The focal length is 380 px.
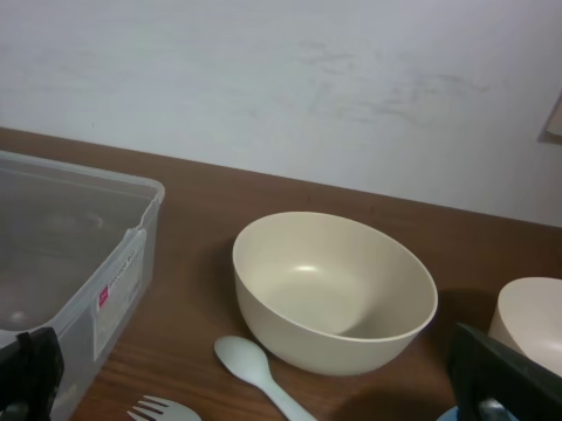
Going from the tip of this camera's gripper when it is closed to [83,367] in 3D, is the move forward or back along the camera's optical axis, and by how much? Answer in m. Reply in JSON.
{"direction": "forward", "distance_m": 0.135}

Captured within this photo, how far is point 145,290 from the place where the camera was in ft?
1.125

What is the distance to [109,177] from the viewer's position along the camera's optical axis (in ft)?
1.045

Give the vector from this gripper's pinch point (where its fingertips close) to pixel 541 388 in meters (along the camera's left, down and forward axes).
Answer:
(-0.054, -0.003, -0.024)

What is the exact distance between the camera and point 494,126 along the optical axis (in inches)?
23.08

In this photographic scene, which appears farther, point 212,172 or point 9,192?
point 212,172

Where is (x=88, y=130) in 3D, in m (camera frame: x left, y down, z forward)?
(0.331, -0.138, 0.623)

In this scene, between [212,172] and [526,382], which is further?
[212,172]

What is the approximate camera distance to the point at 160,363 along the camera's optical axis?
0.280m

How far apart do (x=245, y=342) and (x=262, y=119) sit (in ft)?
1.266

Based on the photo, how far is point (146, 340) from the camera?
295 mm

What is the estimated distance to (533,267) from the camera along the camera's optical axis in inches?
20.76

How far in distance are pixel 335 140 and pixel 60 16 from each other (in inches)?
18.22

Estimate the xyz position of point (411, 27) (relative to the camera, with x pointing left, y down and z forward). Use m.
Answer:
(-0.176, -0.249, 0.531)

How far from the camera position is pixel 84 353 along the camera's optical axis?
0.224 metres

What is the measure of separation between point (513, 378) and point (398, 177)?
1.902 feet

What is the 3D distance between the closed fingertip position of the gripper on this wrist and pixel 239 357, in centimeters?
21.2

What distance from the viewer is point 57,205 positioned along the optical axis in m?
0.336

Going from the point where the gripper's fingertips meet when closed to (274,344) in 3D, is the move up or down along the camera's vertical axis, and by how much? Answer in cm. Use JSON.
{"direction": "down", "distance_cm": 6.4}

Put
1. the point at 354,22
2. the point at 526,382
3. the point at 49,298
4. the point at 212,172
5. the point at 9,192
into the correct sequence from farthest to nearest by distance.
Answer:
the point at 212,172, the point at 354,22, the point at 9,192, the point at 49,298, the point at 526,382

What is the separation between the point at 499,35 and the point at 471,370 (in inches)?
22.52

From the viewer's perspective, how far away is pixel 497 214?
2.141ft

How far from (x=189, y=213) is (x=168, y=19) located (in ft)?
0.957

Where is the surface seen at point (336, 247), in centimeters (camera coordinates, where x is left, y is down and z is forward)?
(-5.6, 3.8, 39.7)

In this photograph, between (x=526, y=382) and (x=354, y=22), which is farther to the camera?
(x=354, y=22)

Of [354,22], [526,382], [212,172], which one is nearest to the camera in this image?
[526,382]

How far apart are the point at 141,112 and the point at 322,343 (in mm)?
499
